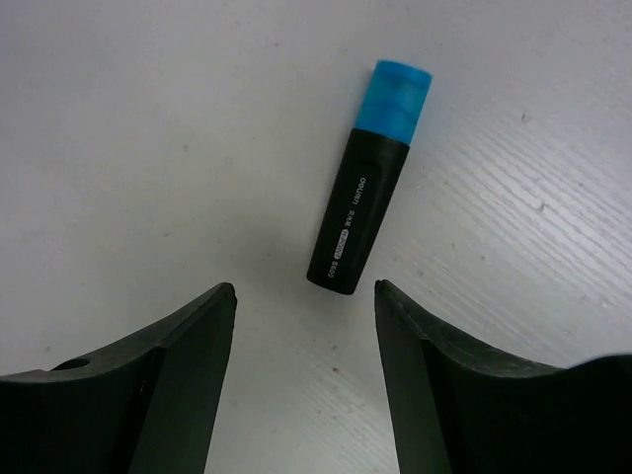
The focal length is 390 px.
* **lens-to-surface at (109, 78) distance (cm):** 20.7
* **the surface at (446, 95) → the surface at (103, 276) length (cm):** 20.0
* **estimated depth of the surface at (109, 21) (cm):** 20.6
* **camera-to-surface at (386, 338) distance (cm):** 12.5
